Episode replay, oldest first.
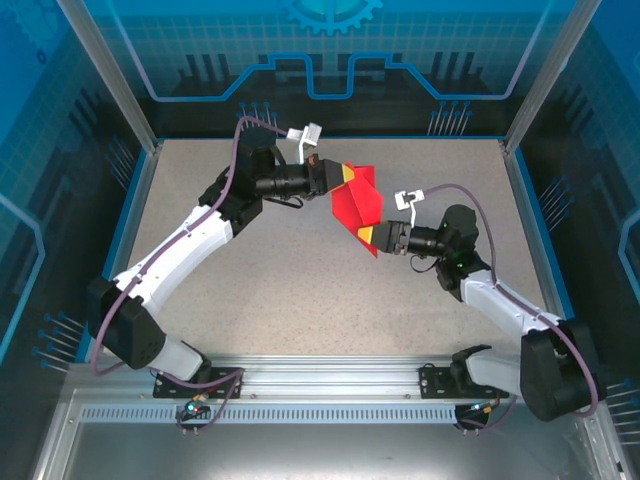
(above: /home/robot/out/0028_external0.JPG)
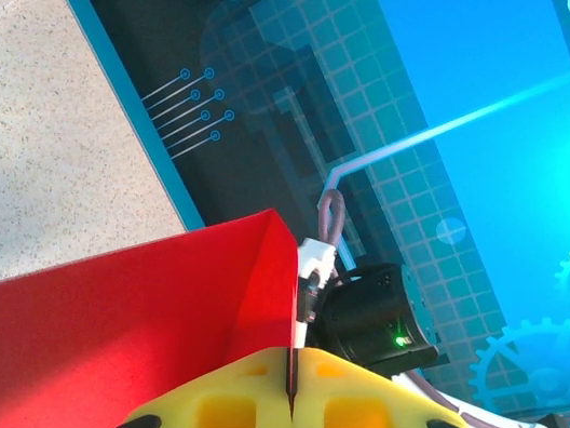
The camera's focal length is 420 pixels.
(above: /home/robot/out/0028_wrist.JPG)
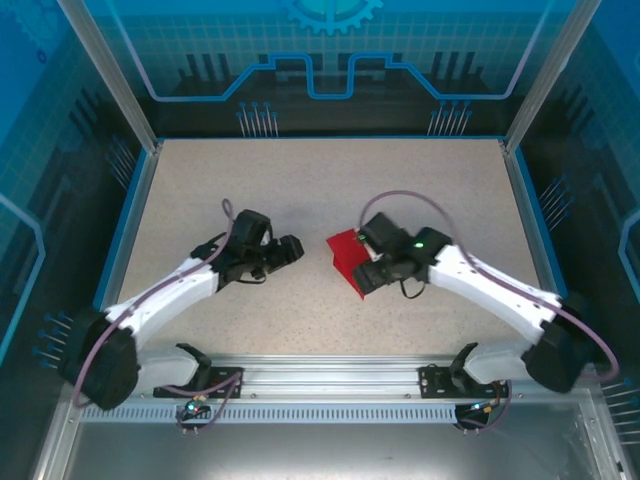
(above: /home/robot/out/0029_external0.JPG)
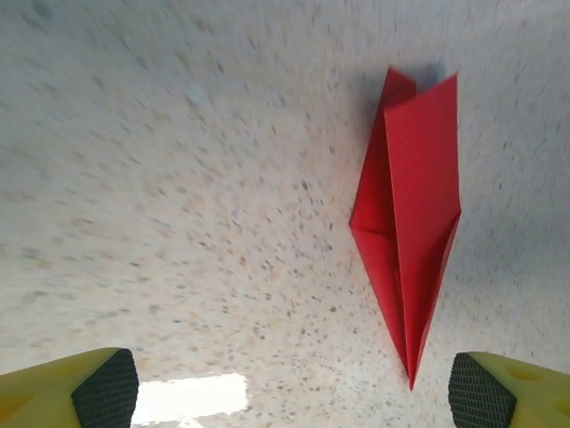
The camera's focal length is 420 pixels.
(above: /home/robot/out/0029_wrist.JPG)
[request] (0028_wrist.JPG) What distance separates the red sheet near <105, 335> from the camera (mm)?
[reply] roughly 159 millimetres
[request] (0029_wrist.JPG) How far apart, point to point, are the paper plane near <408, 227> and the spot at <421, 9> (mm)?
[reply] roughly 138 millimetres
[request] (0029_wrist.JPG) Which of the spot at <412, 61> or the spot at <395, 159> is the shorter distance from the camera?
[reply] the spot at <395, 159>
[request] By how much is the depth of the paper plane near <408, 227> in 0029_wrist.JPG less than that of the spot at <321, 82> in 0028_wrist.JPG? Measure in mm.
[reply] 398 millimetres
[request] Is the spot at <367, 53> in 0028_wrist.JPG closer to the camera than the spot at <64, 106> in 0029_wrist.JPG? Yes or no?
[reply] no
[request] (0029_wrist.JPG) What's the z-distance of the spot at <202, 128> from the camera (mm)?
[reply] roughly 190 millimetres
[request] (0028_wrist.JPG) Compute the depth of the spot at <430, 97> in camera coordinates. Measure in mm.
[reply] roughly 596 millimetres
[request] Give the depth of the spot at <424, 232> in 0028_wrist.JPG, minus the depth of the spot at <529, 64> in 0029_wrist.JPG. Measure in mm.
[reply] 319 millimetres
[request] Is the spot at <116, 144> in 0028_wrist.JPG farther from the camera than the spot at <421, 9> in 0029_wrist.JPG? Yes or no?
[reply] yes
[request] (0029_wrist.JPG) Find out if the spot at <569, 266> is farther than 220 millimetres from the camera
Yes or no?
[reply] yes
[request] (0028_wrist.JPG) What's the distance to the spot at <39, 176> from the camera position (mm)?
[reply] roughly 483 millimetres
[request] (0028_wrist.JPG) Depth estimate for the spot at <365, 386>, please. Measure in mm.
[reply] roughly 71 millimetres
